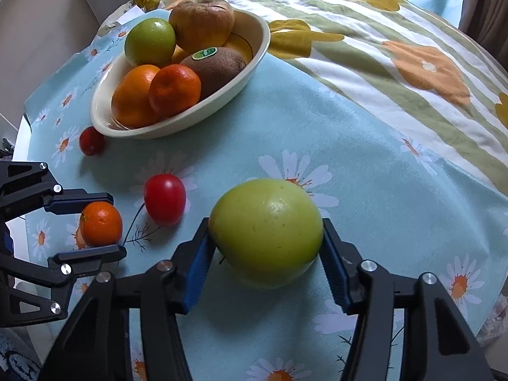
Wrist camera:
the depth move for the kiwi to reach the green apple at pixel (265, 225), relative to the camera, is closer
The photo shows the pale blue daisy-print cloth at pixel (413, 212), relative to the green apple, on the right.
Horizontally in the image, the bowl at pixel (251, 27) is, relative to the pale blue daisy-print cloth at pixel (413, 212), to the left.
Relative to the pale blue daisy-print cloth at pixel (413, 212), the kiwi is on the left in the image.
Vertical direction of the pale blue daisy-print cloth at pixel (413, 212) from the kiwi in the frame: down
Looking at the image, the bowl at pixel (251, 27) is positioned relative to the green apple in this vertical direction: up.
